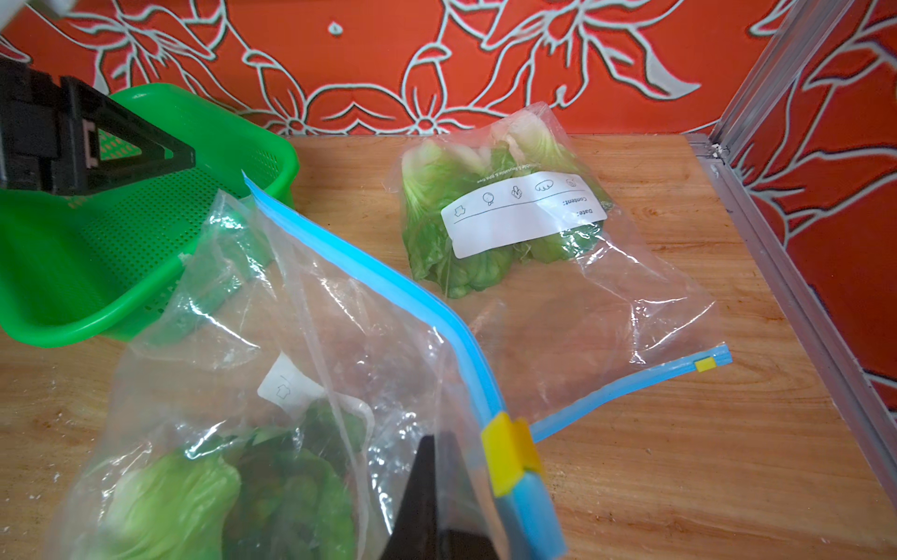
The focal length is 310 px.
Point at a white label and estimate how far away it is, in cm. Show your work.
Location: (521, 208)
Edges: (446, 228), (591, 190)
Span in pixels = sqrt((591 - 446)^2 + (228 - 190)^2) = 150 px
Actual span ≈ 14.1 cm
Distance from the camera = focal length * actual span / span in pixels = 310 * 14.1 / 150 = 29.1 cm
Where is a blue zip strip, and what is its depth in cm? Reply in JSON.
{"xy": [680, 366], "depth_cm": 26.7}
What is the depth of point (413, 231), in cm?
31.6
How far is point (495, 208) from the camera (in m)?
0.28
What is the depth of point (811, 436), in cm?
24.5
